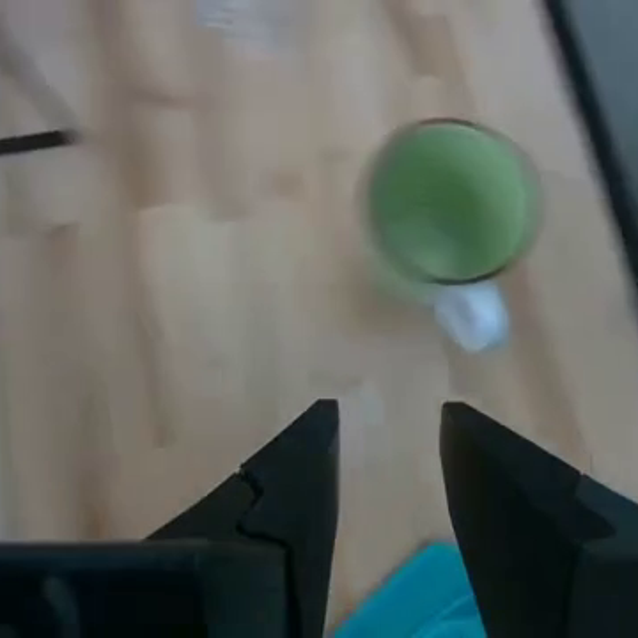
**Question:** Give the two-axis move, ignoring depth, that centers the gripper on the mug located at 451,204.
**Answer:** 5.7 cm right / 0.4 cm up

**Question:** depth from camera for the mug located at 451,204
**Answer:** 35.5 cm

